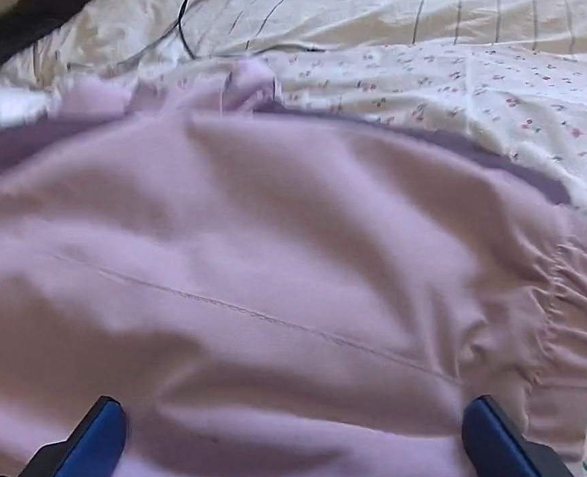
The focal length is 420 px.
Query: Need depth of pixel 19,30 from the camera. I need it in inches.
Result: Approximately 24.3 in.
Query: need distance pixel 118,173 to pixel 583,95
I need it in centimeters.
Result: Approximately 40.0 cm.
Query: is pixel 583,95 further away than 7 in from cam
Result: Yes.
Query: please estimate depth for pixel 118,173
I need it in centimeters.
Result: Approximately 15.9 cm.
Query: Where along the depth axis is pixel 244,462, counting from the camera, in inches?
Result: Approximately 3.8 in.
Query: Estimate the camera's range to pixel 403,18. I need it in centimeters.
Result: Approximately 50.3 cm.
